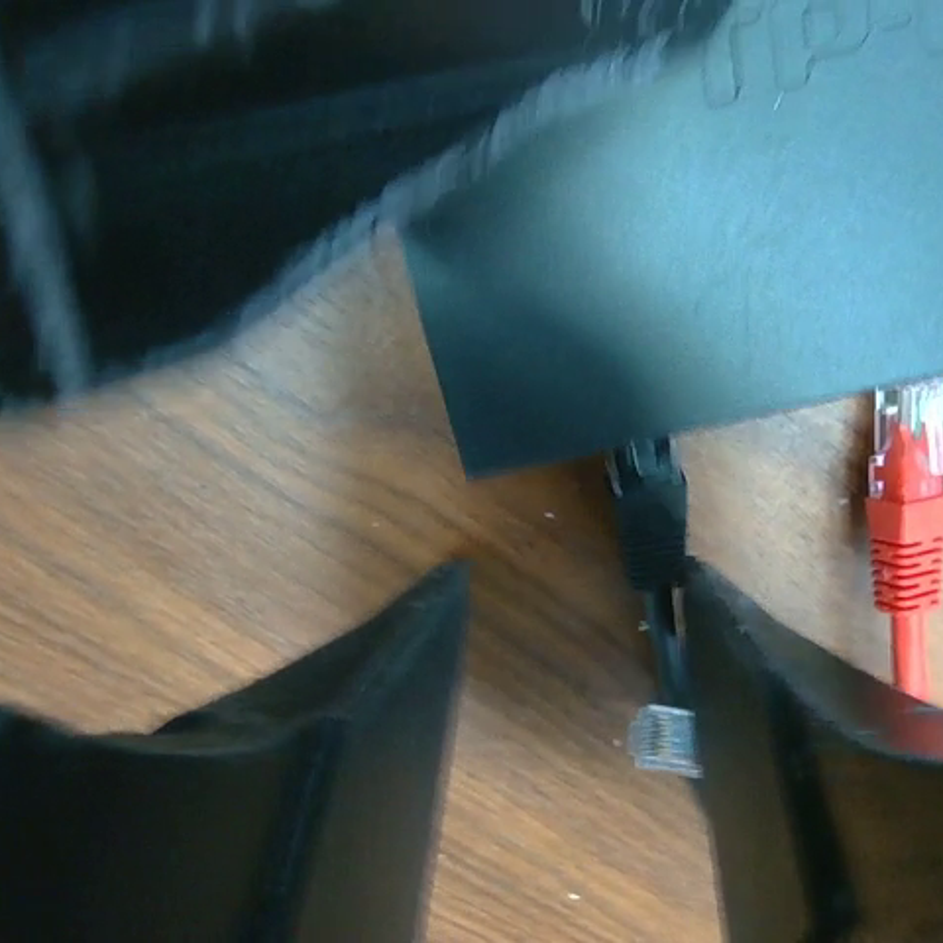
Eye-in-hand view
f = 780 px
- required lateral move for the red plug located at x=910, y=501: right
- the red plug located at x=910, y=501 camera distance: 5.3 in
